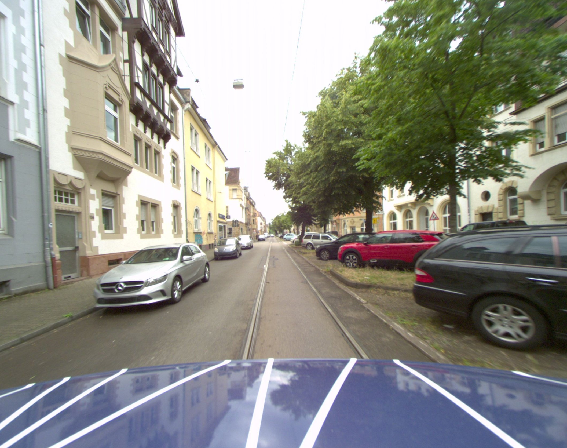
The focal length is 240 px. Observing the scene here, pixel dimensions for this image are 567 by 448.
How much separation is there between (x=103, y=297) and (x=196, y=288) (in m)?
3.32

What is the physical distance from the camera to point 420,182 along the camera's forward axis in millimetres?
5719

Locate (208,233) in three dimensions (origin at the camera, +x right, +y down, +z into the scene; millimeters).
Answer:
(-7798, 999, 24528)

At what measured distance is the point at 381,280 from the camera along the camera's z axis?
7.24 metres

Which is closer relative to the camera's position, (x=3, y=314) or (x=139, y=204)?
(x=3, y=314)

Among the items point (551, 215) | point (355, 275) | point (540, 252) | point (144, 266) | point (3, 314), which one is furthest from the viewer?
point (551, 215)

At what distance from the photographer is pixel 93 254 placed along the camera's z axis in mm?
8739

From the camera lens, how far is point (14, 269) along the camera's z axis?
5.94 metres

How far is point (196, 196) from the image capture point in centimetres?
2131

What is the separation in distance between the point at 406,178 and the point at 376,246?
426cm

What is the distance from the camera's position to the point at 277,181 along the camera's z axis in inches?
944

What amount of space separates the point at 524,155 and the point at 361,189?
9806 mm

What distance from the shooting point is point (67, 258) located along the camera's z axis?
315 inches

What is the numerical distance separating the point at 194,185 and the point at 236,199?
2760cm

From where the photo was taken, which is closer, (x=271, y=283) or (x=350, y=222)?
(x=271, y=283)

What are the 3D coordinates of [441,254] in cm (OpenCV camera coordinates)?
(233, 46, 373)

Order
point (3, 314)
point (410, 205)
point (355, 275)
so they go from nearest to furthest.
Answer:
point (3, 314)
point (355, 275)
point (410, 205)

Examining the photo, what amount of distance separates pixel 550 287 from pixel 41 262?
1066cm

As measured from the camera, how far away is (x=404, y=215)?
96.7 ft

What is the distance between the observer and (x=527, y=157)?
584 inches

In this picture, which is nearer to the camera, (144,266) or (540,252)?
(540,252)

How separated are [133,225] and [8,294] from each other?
600cm

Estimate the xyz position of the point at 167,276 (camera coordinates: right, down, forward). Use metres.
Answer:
(-2.75, 1.23, 5.57)
